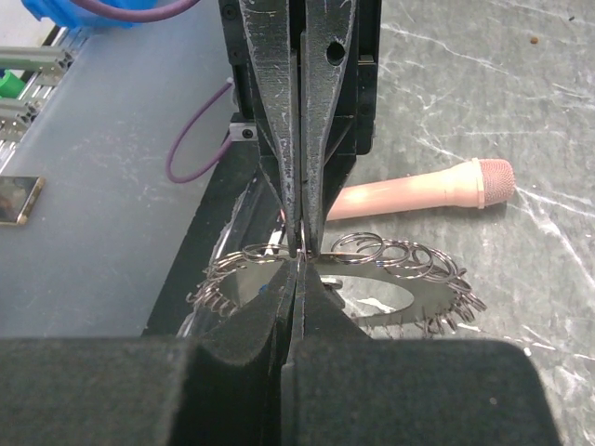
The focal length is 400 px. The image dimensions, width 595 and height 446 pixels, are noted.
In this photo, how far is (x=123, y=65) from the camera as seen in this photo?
67.7cm

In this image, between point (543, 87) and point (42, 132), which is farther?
point (42, 132)

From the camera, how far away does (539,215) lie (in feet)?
1.26

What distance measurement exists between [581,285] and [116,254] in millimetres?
505

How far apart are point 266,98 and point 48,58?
72.8cm

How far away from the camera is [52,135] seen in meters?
0.65

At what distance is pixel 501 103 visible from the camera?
0.45 m

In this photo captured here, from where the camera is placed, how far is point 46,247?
0.55 m

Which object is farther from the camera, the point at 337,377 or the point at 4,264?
the point at 4,264

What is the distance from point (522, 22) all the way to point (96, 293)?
0.62 metres

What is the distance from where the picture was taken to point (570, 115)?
0.42 metres

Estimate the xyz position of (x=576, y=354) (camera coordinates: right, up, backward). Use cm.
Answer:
(23.4, -11.0, -32.6)

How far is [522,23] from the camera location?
484 millimetres

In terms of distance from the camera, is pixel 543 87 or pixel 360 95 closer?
pixel 360 95

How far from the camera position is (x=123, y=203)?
0.54 metres

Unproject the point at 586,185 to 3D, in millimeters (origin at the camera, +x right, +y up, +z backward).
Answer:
(283, 37, -381)

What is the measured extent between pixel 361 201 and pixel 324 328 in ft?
1.10
